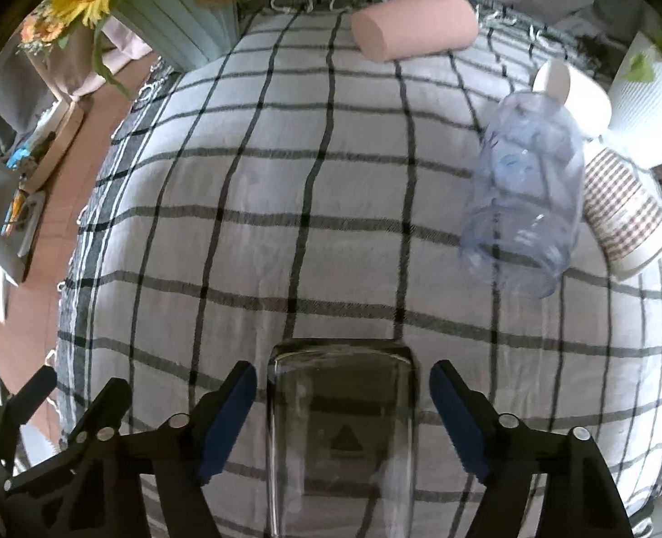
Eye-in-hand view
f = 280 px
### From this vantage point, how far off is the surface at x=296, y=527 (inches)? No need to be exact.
about 5 in

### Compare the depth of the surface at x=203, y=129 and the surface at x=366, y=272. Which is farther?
the surface at x=203, y=129

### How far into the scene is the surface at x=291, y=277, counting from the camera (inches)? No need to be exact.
about 6 in

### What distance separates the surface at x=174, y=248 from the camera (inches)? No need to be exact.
about 7 in

